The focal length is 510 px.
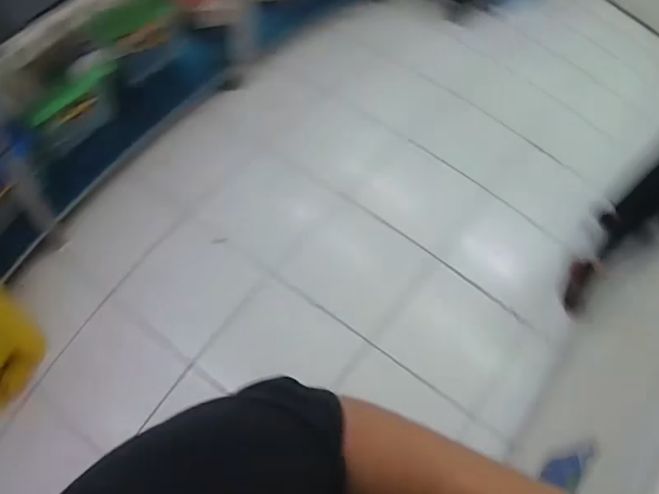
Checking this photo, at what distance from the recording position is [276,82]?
1989mm

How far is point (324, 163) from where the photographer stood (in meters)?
1.839

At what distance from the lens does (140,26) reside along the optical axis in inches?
64.05

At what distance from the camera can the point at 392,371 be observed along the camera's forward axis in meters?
1.411

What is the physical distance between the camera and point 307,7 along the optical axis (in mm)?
2266

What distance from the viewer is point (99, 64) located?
1.490m

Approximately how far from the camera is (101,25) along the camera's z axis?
4.688 feet

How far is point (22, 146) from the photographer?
1.342m

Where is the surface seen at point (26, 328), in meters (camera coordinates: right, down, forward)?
(-0.950, 0.193, 1.370)

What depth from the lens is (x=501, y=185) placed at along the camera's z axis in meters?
1.860
